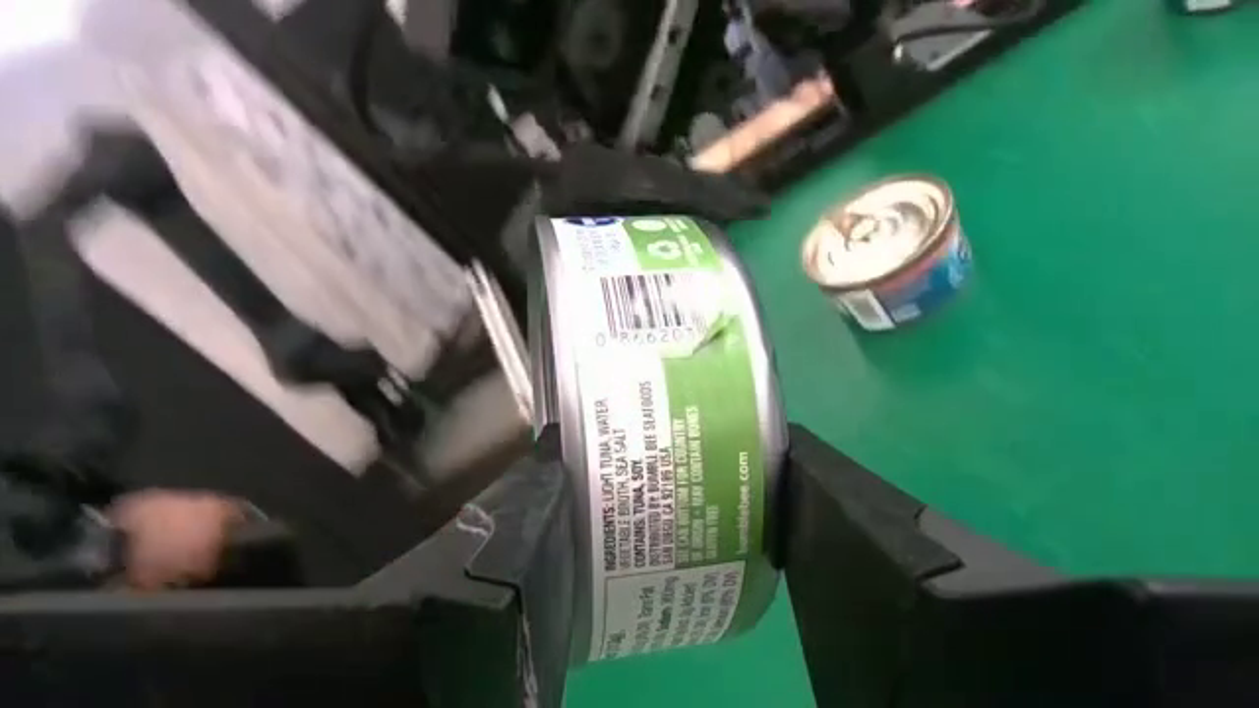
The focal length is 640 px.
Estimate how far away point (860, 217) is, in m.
0.373
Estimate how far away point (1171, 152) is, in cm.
31.7
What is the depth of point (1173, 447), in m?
0.231
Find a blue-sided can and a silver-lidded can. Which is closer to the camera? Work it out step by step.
Blue-sided can: pixel (886, 244), depth ≈ 34.4 cm
Silver-lidded can: pixel (654, 360), depth ≈ 9.5 cm
Depths: 9.5 < 34.4
Closer to the camera: silver-lidded can
